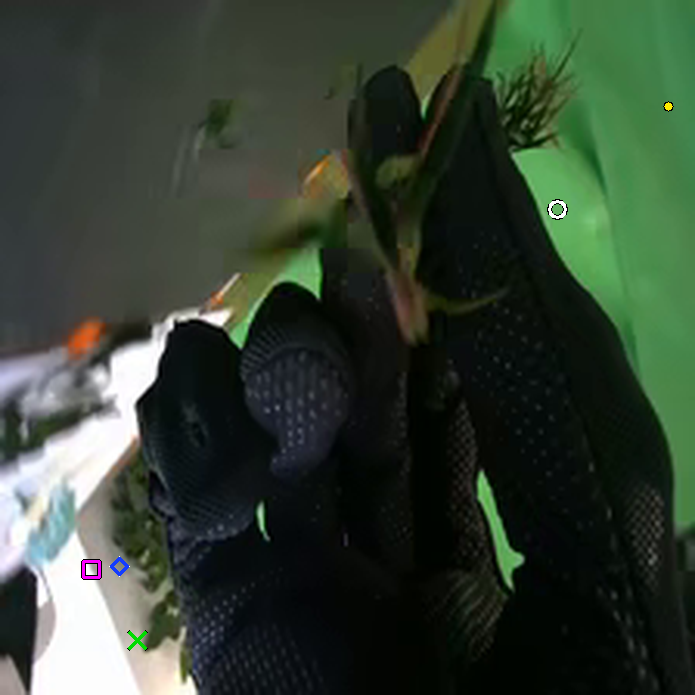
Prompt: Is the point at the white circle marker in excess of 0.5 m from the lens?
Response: yes

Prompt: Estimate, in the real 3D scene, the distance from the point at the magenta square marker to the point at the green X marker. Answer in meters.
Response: 0.46

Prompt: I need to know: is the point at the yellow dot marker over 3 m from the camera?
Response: no

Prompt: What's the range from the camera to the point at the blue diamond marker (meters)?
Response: 2.67

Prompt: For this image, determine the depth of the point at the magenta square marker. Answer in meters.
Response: 2.48

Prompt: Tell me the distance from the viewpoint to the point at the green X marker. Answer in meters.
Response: 2.64

